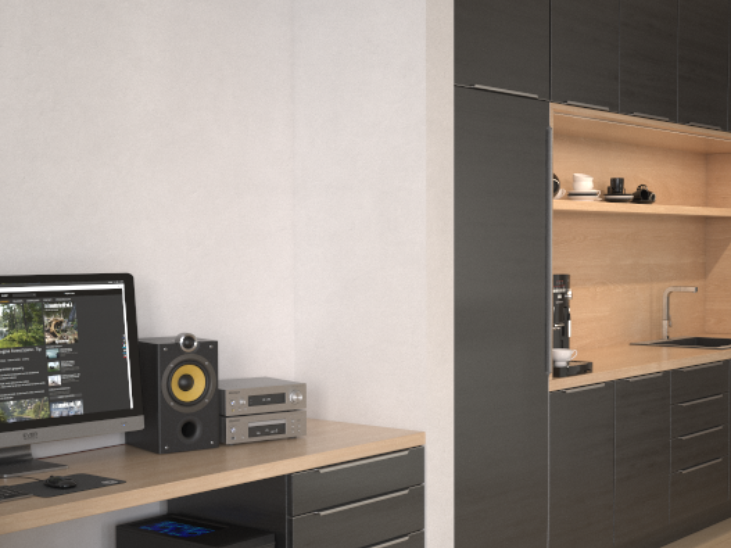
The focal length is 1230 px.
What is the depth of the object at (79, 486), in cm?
316.4
